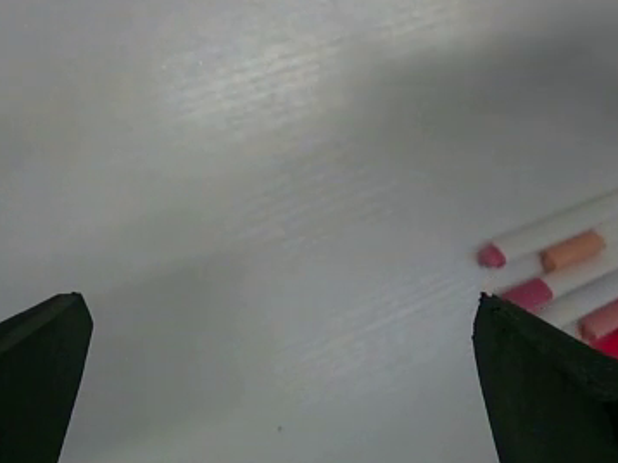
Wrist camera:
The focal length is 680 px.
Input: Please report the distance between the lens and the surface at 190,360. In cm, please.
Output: 30
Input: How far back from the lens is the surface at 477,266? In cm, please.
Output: 33
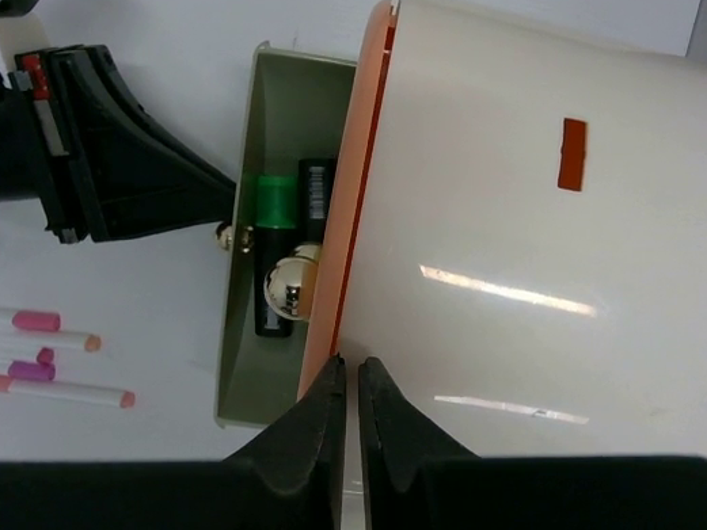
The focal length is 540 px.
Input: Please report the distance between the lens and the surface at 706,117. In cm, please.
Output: 17
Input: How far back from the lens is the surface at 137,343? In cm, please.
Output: 40
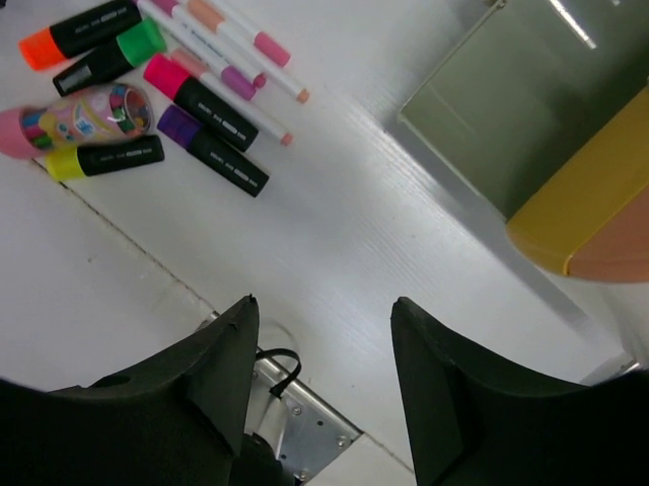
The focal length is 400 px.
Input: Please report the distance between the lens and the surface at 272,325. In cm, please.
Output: 40
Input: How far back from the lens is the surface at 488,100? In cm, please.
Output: 33
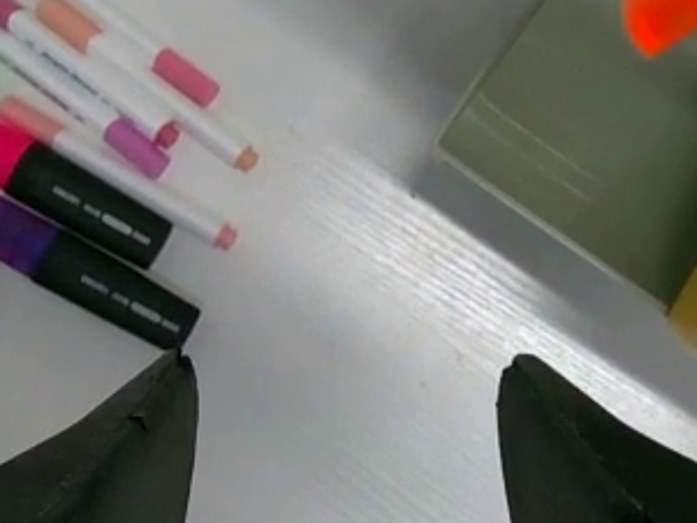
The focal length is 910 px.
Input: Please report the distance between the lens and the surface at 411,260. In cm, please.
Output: 42
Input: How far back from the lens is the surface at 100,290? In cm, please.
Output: 40
